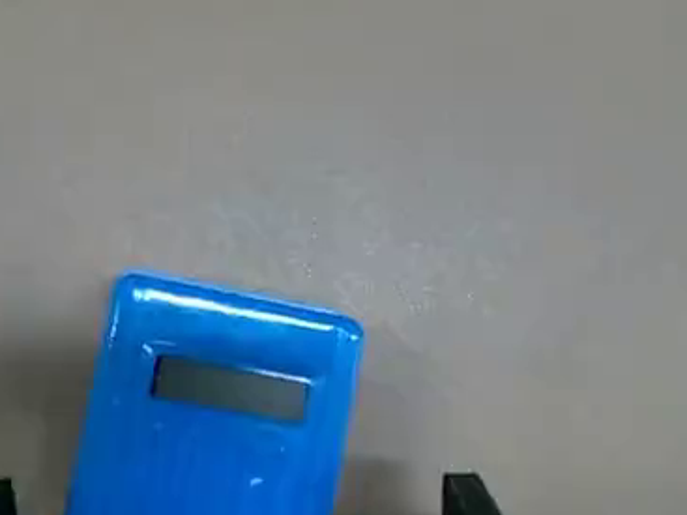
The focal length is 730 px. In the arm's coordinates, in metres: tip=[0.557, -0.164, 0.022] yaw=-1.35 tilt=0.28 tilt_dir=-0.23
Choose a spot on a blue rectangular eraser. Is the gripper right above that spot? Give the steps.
Blue rectangular eraser: pixel (210, 487)
Where the gripper would land: (236, 481)
Error right in the picture ≈ -0.006 m
Error up in the picture ≈ 0.002 m
Picture right, in the arm's axes = (cos(yaw), sin(yaw)) = (cos(-1.35), sin(-1.35)) = (0.219, -0.976)
Picture up, in the arm's axes = (-sin(yaw), cos(yaw)) = (0.976, 0.219)
Move = error right * picture right + error up * picture up = -0.006 * (0.219, -0.976) + 0.002 * (0.976, 0.219) = (0.001, 0.006) m
Target = tip + move = (0.557, -0.164) + (0.001, 0.006) = (0.558, -0.158) m
Length of the move = sqrt(0.001^2 + 0.006^2) = 0.006 m
Lined up (within 0.02 m)? 0.006 < 0.02, so yes
